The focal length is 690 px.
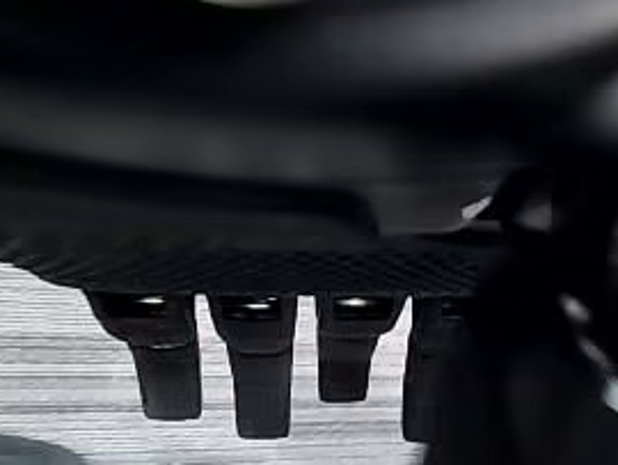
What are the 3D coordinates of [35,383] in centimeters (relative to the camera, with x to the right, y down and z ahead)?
(-21.1, 11.8, 54.3)

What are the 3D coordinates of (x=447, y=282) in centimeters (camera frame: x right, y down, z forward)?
(1.6, 0.6, 7.9)

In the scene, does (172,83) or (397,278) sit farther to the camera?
(397,278)

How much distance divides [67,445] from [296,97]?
1.787ft

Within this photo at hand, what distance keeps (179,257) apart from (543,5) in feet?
0.146

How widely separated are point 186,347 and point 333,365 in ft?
0.105

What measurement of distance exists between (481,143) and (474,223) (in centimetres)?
1.3

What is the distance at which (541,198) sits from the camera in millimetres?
65

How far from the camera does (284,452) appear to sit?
1.883ft

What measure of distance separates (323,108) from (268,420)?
13.3cm

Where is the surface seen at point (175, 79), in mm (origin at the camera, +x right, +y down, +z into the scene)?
(-10, -11, 57)

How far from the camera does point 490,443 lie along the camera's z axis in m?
0.057

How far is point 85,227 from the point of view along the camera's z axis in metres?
0.073

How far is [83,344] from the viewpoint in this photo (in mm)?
555

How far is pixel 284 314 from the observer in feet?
0.445

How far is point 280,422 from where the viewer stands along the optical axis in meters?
0.180

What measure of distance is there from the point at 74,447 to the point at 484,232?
53.6cm

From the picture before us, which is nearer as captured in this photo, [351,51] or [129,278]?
[351,51]

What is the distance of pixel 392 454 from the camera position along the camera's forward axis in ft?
1.946

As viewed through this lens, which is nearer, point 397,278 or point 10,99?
point 10,99

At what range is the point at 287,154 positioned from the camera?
61 mm
